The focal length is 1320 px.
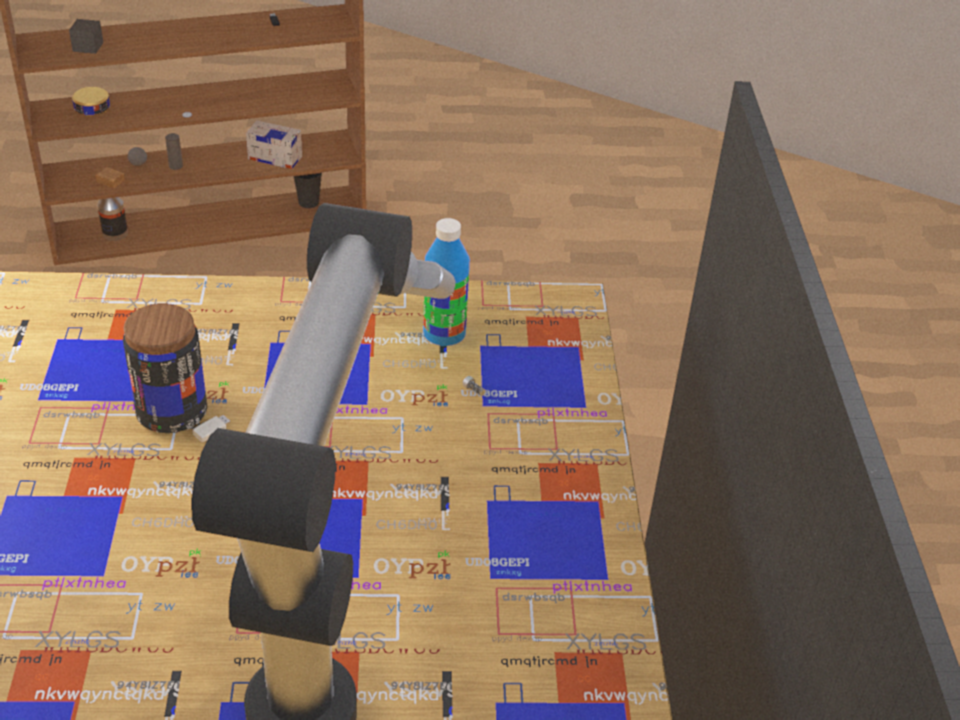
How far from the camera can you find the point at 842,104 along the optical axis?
12.220 feet

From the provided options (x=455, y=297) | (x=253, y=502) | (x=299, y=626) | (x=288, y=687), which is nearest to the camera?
(x=253, y=502)

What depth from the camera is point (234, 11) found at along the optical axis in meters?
4.39

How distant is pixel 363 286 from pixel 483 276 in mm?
2143

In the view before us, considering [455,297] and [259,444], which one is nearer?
[259,444]

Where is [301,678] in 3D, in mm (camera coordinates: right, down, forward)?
(-163, 291, 1208)

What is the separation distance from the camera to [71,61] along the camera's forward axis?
9.883ft

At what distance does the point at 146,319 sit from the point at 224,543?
0.28 metres

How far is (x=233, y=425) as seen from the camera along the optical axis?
159.9 cm

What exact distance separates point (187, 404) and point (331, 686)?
443 mm

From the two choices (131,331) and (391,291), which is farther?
(131,331)

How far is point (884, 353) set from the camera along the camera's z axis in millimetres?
3228

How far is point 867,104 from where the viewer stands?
3688 millimetres

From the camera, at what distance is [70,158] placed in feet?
12.13

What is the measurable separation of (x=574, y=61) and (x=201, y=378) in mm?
2750

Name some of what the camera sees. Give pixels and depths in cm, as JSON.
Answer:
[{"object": "jar", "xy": [165, 368], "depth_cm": 150.9}, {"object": "bottle", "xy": [453, 309], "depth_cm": 168.8}]

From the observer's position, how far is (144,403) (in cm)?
155.0

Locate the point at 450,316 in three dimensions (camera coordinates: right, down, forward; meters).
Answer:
(-0.038, -0.056, 1.694)
